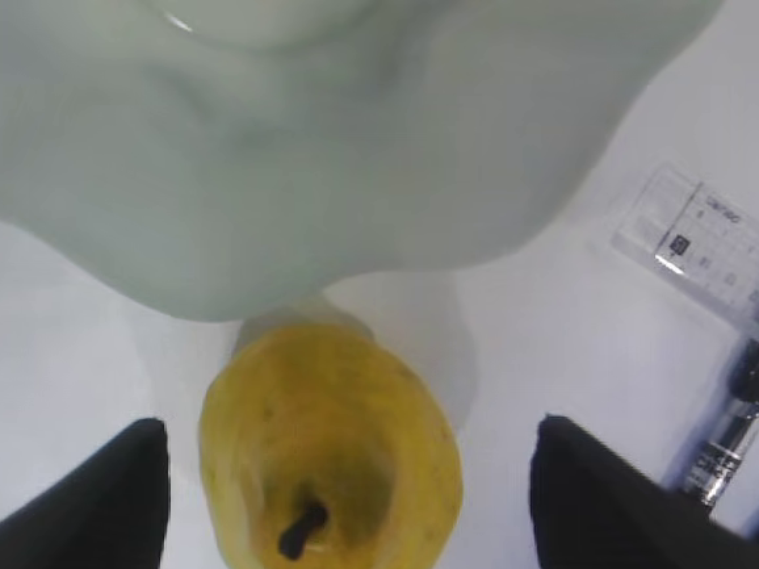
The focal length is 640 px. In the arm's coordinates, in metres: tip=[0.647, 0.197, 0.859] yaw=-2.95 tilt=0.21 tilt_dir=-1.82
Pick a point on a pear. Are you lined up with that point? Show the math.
Pear: at (328, 486)
Going straight down, the gripper lands at: (342, 428)
Offset right in the picture ≈ -0.003 m
Offset up in the picture ≈ -0.007 m
Picture right, in the arm's axes = (cos(yaw), sin(yaw)) = (cos(-2.95), sin(-2.95)) = (-0.982, -0.190)
Picture up, in the arm's axes = (-sin(yaw), cos(yaw)) = (0.190, -0.982)
Move = offset right × picture right + offset up × picture up = -0.003 × (-0.982, -0.190) + (-0.007) × (0.190, -0.982) = (0.002, 0.007) m
Target = tip + move = (0.647, 0.197) + (0.002, 0.007) = (0.649, 0.204) m
Distance to move = √(0.002² + 0.007²) = 0.007 m
Lined up (within 0.02 m)? 0.007 < 0.02, so yes
